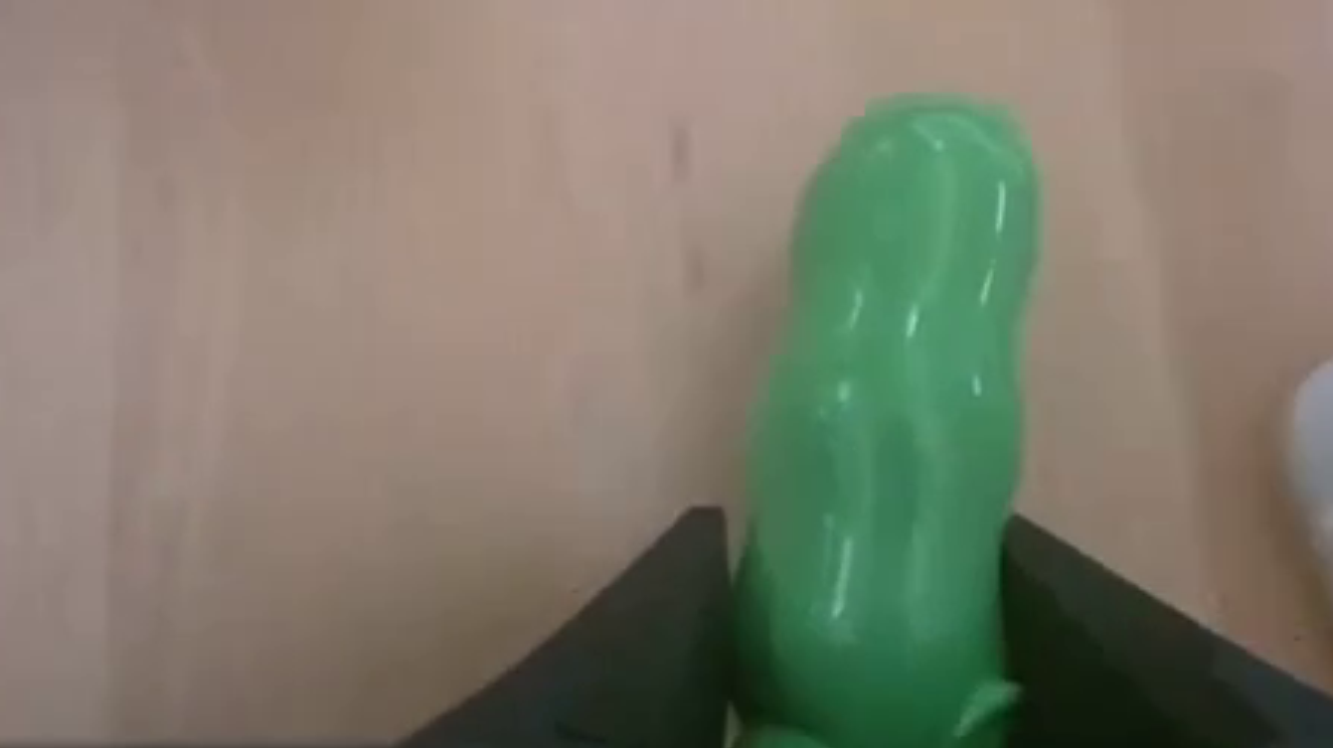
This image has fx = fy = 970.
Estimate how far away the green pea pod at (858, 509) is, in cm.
9.9
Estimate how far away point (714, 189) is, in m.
0.130
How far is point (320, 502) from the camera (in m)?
0.108
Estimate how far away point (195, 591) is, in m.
0.103
